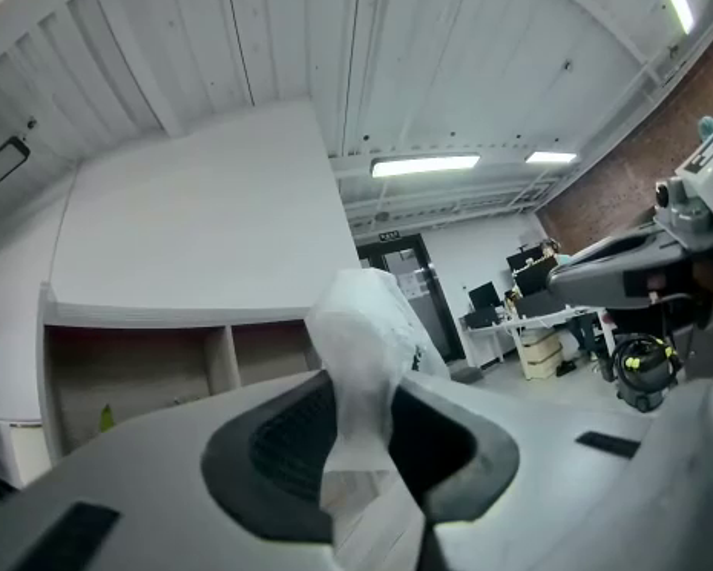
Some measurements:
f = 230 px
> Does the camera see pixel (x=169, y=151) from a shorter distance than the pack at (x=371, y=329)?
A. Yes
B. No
B
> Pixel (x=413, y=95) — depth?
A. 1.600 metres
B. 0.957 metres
A
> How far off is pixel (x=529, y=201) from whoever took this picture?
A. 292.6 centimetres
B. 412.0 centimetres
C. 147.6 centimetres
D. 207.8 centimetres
B
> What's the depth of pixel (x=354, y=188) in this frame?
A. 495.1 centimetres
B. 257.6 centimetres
B
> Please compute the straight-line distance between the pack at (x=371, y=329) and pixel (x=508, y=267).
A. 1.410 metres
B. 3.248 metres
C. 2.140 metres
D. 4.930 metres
D
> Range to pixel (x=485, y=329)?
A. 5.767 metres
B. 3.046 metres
B
